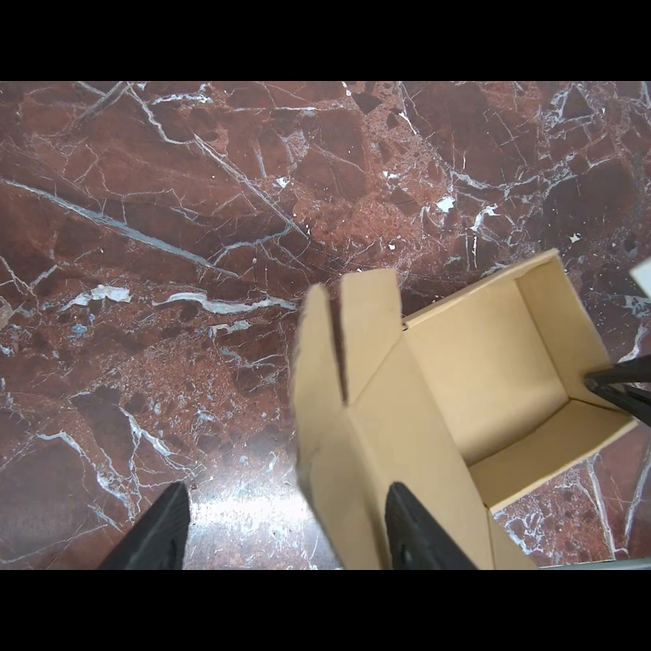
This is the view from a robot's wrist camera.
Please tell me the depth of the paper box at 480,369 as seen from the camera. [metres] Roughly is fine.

0.33 meters

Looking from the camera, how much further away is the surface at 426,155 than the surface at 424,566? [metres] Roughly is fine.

0.28 meters

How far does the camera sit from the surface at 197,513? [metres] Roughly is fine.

0.25 meters

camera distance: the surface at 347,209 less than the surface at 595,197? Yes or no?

Yes

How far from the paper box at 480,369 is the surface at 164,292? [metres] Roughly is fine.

0.30 meters

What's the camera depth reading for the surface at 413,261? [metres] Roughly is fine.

0.33 meters

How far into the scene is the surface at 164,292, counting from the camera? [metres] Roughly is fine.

0.26 meters

